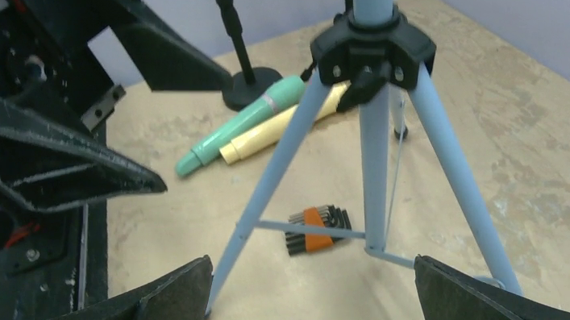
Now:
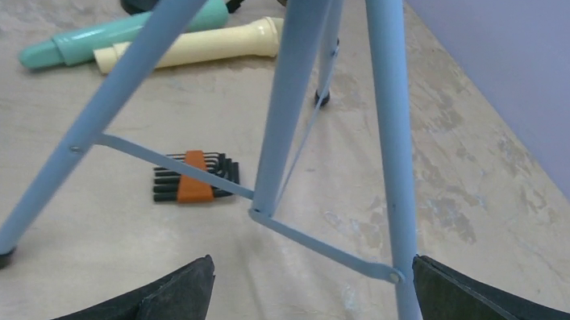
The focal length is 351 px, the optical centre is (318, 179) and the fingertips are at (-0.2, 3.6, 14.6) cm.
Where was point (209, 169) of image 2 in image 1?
[325, 222]
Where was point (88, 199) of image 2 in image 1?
[244, 263]
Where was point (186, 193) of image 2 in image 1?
[311, 243]
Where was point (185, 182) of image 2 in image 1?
[309, 235]
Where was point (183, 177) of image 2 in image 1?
[306, 232]
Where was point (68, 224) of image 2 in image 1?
[236, 284]
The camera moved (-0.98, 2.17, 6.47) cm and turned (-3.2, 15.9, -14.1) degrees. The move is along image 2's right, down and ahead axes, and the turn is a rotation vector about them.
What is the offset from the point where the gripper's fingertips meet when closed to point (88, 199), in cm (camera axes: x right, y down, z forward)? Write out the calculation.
Match in image 1: (244, 263)
Lens distortion: small, but the shift is too small to rely on once the turn is undone
Depth by eye ≈ 30.4 cm
Right of the camera ≈ -20.2 cm
Down from the camera ≈ 1.8 cm
Offset = (right, down, depth) - fingertips = (-20.2, 1.8, 30.4) - (-0.2, 3.6, 14.6) = (-20.0, -1.8, 15.8) cm
Is that point where the fingertips would close? no
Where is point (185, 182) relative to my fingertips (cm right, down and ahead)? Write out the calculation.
Match in image 1: (309, 235)
Lens distortion: small
With the camera's turn undone = (309, 235) rotated by (3.2, -15.9, 14.1) degrees = (198, 201)
Parallax in y = 201 - 182 = 19 px
Pixels from centre = 201 - 179 = 22 px
Depth = (focal length · move down - pixels from centre · move ahead) / parallax = (351 · 2.17 - 22 · 6.47) / 19 = (761.67 - 142.34) / 19 = 619.33 / 19 = 32.6 cm
Right of the camera = (x - centre x) · depth / focal length = (185 - 318) · 32.6 / 351 = -12.4 cm
Down from the camera = (y - centre y) · depth / focal length = (182 - 179) · 32.6 / 351 = 0.3 cm
Offset = (right, down, depth) - fingertips = (-12.4, 0.3, 32.6) - (-0.2, 3.6, 14.6) = (-12.2, -3.3, 18.0) cm
Is that point where the fingertips would close? no
